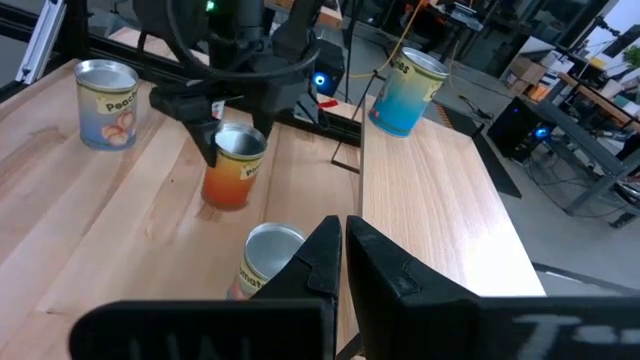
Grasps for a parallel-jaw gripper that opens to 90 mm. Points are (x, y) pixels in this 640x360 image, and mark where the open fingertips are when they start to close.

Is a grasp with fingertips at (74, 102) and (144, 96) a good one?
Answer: Yes

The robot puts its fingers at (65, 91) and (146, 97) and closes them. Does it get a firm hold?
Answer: Yes

